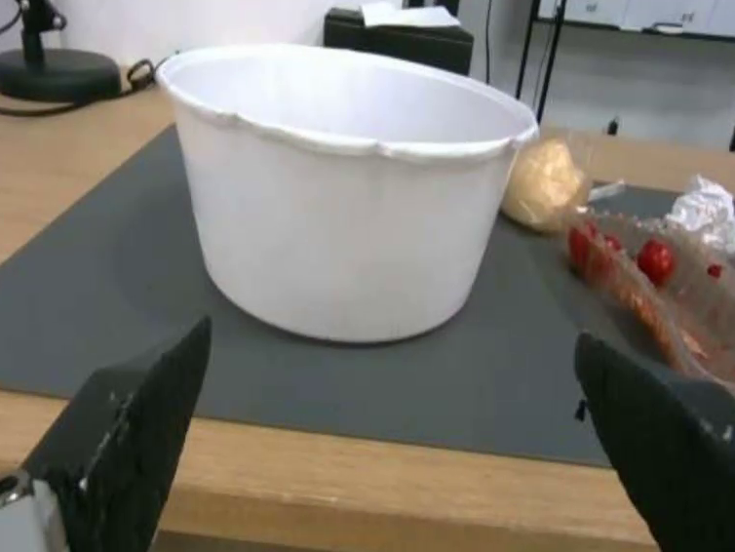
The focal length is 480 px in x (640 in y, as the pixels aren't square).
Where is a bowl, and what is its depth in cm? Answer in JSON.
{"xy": [345, 189], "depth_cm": 22.0}
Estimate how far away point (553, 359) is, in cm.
28.7
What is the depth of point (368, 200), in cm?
22.3
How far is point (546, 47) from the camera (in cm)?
249.3
